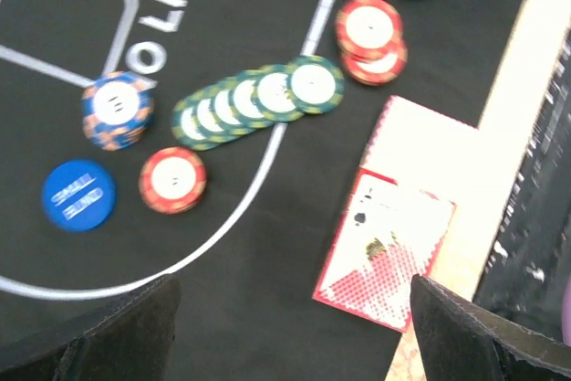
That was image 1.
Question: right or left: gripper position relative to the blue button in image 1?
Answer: Right.

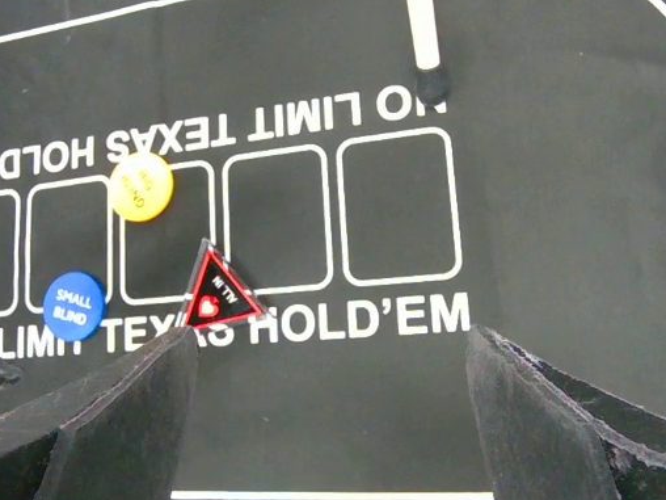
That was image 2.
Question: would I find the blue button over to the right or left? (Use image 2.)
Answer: Left.

